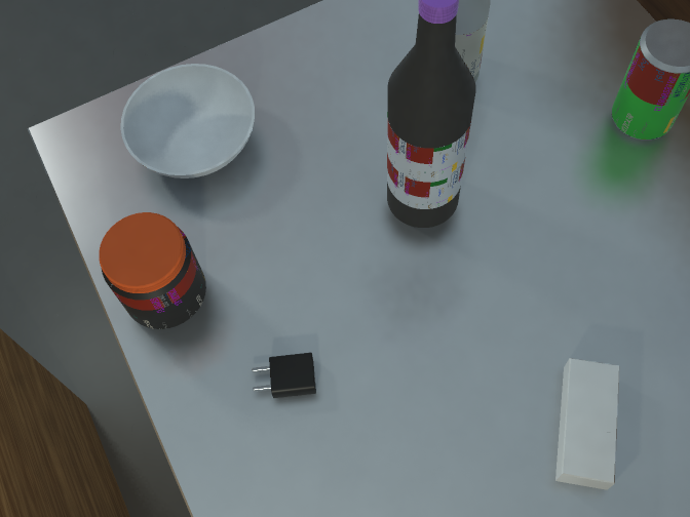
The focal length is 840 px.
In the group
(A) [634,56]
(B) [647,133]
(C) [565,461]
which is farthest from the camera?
(B) [647,133]

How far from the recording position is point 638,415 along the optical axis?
0.78 metres

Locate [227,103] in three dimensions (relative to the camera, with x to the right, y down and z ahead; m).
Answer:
(-0.132, -0.175, 0.941)

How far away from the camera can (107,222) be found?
2.943 ft

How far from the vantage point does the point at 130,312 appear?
2.663 feet

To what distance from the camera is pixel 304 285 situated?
85.5 centimetres

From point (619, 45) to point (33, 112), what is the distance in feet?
4.84

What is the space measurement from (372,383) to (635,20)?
1.758 ft

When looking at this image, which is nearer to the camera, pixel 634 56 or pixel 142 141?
pixel 634 56

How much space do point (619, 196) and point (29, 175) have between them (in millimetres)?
1448

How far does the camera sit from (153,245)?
769 millimetres

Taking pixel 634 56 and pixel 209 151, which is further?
pixel 209 151

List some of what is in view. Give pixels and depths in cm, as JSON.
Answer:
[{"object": "block", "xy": [588, 424], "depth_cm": 75.1}, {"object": "bottle", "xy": [428, 121], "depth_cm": 70.9}, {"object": "jar", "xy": [152, 270], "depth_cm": 75.8}, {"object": "bowl", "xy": [188, 120], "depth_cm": 94.6}]

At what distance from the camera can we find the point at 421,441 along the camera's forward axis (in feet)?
2.56

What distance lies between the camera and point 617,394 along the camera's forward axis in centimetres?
76.1

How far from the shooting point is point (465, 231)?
87.4 centimetres

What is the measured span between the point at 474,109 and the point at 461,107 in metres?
0.24

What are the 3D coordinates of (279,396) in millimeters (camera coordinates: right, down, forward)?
(-62, 131, 796)
